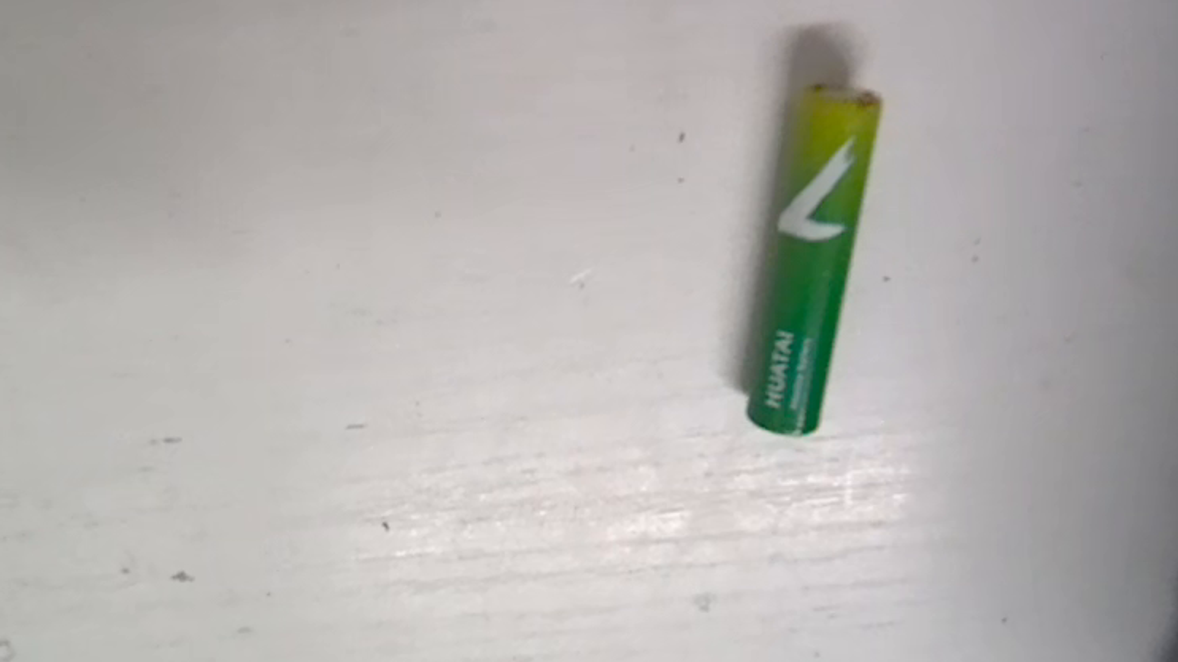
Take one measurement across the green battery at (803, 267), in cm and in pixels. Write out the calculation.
Real size ≈ 4.3 cm
Edges: (770, 432), (841, 85)
Size in the image = sqrt((841 - 770)^2 + (432 - 85)^2) = 354 px
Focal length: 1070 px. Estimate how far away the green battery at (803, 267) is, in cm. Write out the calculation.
Depth = focal length * real size / size in the image = 1070 * 4.3 / 354 = 13.0 cm
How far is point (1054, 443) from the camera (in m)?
0.162
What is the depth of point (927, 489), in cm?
16.3
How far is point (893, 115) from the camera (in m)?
0.137
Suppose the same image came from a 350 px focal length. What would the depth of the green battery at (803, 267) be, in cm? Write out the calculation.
Depth = focal length * real size / size in the image = 350 * 4.3 / 354 = 4.3 cm
